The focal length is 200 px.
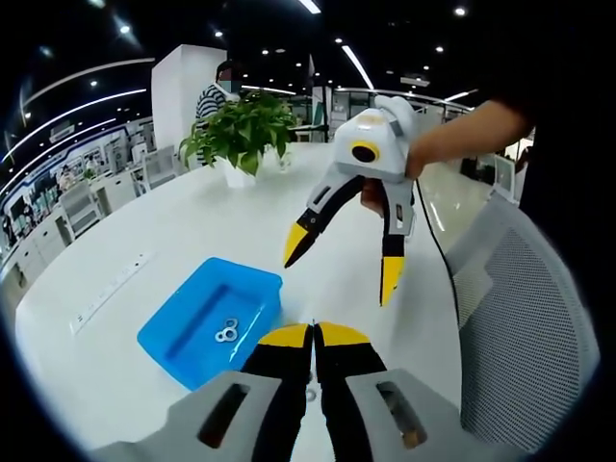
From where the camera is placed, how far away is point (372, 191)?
232 mm

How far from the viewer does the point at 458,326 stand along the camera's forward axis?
208 mm

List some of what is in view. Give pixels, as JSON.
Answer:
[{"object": "grey mesh chair", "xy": [520, 319]}]

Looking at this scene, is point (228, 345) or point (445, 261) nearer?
point (228, 345)

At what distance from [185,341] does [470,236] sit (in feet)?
1.598

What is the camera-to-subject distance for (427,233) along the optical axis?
41.2 cm

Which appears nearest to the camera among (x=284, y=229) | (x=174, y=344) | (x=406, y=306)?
(x=174, y=344)

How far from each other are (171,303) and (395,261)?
0.859 feet

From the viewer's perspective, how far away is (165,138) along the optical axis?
242.6 centimetres

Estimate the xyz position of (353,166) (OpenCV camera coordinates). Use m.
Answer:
(0.044, -0.067, 0.201)

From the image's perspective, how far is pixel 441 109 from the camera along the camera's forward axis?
432.2 cm

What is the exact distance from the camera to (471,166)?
3.794 metres

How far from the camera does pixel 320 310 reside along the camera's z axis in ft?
0.847

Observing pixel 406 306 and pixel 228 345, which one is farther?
pixel 406 306

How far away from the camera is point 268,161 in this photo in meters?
1.051

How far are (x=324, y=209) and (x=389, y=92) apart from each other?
6.446 metres

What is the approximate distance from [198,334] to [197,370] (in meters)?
0.053

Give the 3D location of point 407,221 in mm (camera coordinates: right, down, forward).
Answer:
(97, -10, 190)
